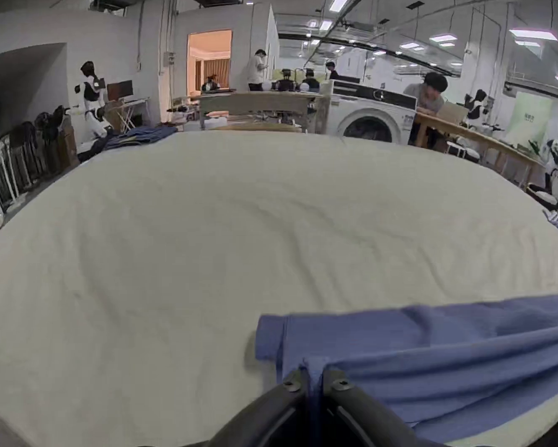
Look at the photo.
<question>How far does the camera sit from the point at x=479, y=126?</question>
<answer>308 centimetres</answer>
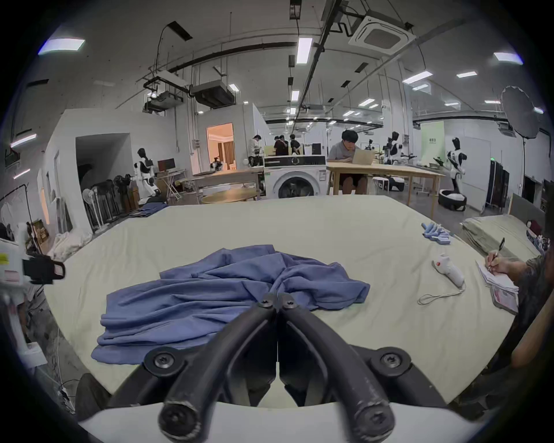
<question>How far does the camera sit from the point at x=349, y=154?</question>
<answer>203 centimetres</answer>
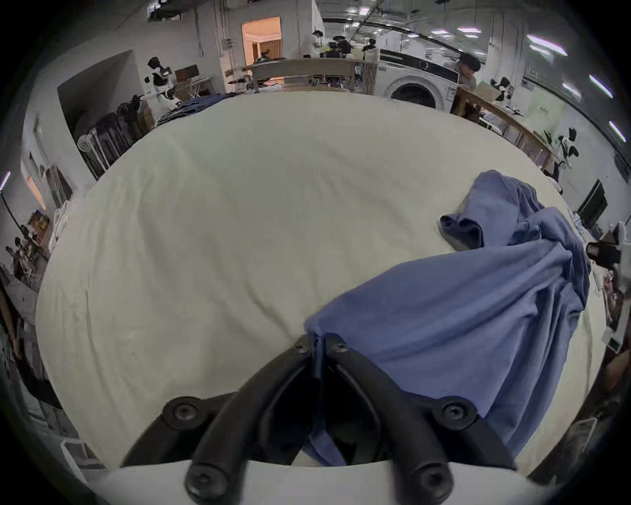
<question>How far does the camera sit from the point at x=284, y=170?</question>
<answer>21 centimetres</answer>
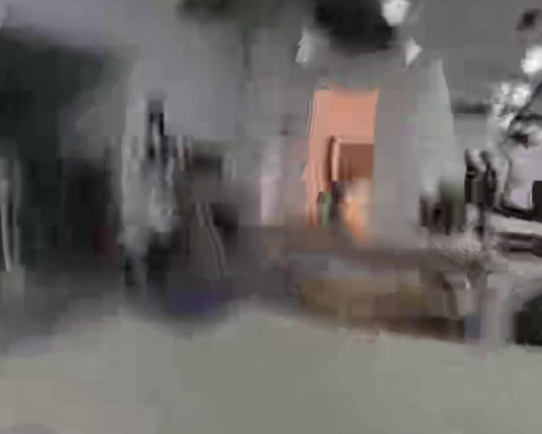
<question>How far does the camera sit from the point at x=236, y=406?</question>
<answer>74 centimetres</answer>
